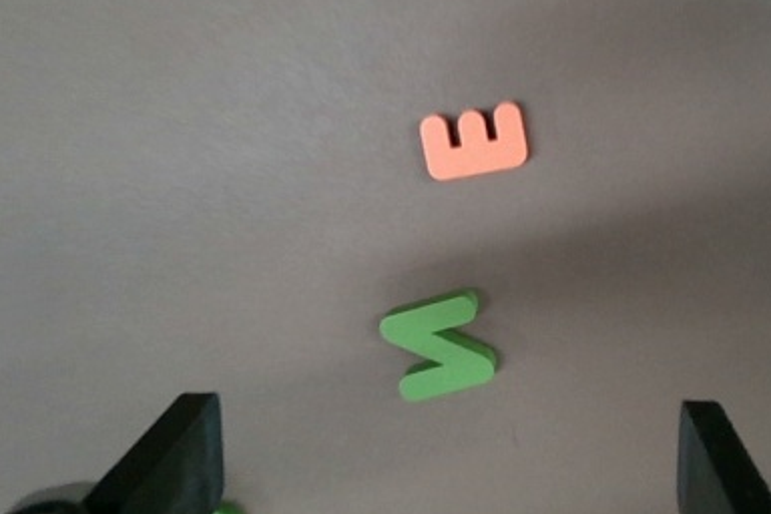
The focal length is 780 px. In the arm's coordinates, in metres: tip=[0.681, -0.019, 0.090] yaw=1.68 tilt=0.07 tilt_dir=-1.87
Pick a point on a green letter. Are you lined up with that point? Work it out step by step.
Green letter: at (438, 346)
Where the gripper would land: (486, 316)
Gap right in the picture ≈ -0.015 m
Gap up in the picture ≈ -0.007 m
Picture right, in the arm's axes = (cos(yaw), sin(yaw)) = (cos(1.68), sin(1.68)) = (-0.109, 0.994)
Picture up, in the arm's axes = (-sin(yaw), cos(yaw)) = (-0.994, -0.109)
Move = gap right × picture right + gap up × picture up = -0.015 × (-0.109, 0.994) + (-0.007) × (-0.994, -0.109) = (0.009, -0.014) m
New position = tip + move = (0.681, -0.019) + (0.009, -0.014) = (0.690, -0.033) m
Distance to move = √(0.009² + (-0.014)²) = 0.017 m
Lined up (within 0.02 m)? 0.017 < 0.02, so yes
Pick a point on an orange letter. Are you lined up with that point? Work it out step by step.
Orange letter: at (474, 139)
Where the gripper would land: (486, 316)
Gap right in the picture ≈ -0.002 m
Gap up in the picture ≈ 0.059 m
Picture right, in the arm's axes = (cos(yaw), sin(yaw)) = (cos(1.68), sin(1.68)) = (-0.109, 0.994)
Picture up, in the arm's axes = (-sin(yaw), cos(yaw)) = (-0.994, -0.109)
Move = gap right × picture right + gap up × picture up = -0.002 × (-0.109, 0.994) + 0.059 × (-0.994, -0.109) = (-0.058, -0.008) m
New position = tip + move = (0.681, -0.019) + (-0.058, -0.008) = (0.623, -0.027) m
Distance to move = √((-0.058)² + (-0.008)²) = 0.059 m
Lined up (within 0.02 m)? 0.059 ≥ 0.02, so no
